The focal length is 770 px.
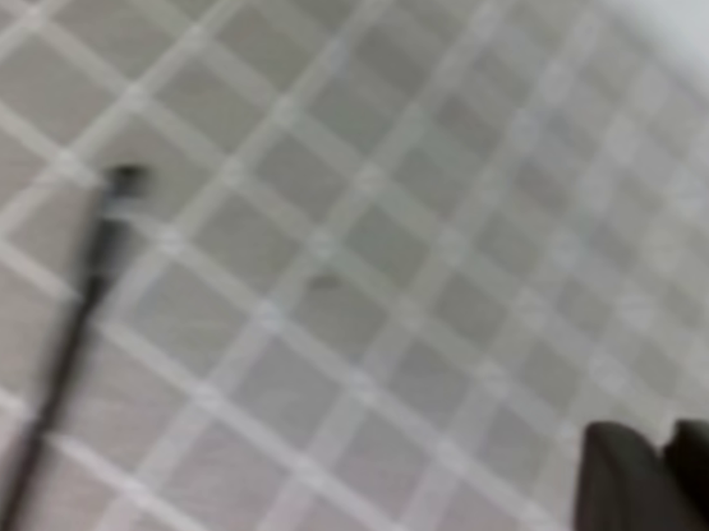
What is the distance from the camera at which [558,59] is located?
407 millimetres

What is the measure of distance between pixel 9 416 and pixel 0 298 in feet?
0.130

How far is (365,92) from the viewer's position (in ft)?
1.143

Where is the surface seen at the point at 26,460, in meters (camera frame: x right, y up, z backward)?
(-0.104, -0.062, -0.245)

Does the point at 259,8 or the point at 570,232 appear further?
the point at 570,232

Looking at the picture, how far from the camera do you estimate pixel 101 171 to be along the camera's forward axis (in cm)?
28.5

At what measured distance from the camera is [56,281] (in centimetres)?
26.6

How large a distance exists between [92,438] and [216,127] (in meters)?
0.130

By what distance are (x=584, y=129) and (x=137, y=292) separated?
24.3cm

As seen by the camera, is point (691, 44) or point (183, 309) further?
point (691, 44)

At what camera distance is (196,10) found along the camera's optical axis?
0.324 m

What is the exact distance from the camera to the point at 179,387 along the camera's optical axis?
0.894ft

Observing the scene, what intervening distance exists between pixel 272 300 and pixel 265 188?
0.155 feet

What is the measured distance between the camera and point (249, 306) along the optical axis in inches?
11.55

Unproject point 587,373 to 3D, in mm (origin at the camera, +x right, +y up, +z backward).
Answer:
(104, -48, -352)

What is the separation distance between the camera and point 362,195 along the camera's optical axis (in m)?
0.331

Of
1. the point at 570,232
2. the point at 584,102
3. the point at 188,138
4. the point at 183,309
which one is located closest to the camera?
the point at 183,309

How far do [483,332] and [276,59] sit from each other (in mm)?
147

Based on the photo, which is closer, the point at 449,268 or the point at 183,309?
the point at 183,309

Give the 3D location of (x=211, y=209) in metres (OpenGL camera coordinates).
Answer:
(-0.055, 0.022, -0.299)

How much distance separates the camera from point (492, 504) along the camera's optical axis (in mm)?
311

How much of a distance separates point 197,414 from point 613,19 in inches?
12.39

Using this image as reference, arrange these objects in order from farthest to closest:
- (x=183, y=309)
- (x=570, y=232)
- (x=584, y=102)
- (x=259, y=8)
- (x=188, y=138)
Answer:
(x=584, y=102) > (x=570, y=232) > (x=259, y=8) > (x=188, y=138) > (x=183, y=309)
